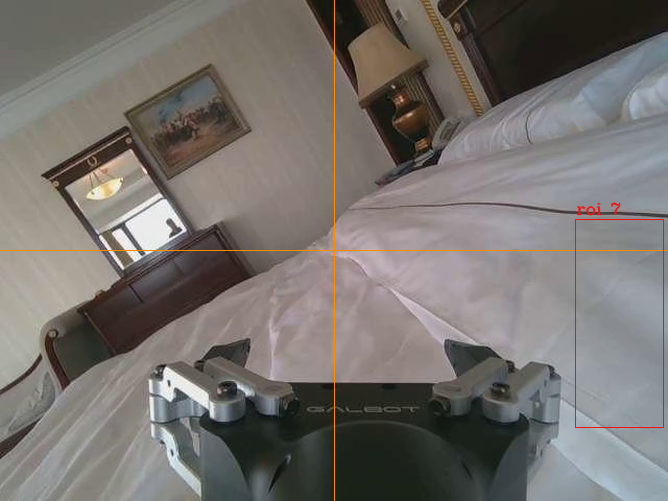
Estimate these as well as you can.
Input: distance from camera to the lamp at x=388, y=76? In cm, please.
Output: The scene depth at the lamp at x=388, y=76 is 209 centimetres.
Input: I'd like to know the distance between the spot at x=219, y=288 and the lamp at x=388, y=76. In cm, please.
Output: The segment joining the spot at x=219, y=288 and the lamp at x=388, y=76 has a length of 185 centimetres.
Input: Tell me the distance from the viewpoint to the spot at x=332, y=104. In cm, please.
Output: The image puts the spot at x=332, y=104 at a depth of 343 centimetres.
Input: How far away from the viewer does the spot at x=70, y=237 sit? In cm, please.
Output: The scene depth at the spot at x=70, y=237 is 321 centimetres.
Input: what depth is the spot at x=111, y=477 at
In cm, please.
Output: Looking through the camera, the spot at x=111, y=477 is about 60 centimetres away.
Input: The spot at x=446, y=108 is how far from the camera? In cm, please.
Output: In this image, the depth of the spot at x=446, y=108 is roughly 232 centimetres.
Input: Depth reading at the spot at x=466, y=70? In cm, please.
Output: The depth of the spot at x=466, y=70 is 196 centimetres.
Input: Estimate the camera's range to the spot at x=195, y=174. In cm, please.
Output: The distance from the camera to the spot at x=195, y=174 is 332 centimetres.
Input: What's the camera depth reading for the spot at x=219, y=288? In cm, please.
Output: Along the camera's viewing axis, the spot at x=219, y=288 is 300 centimetres out.
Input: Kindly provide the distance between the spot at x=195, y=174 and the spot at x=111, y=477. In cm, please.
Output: The segment joining the spot at x=195, y=174 and the spot at x=111, y=477 has a length of 299 centimetres.
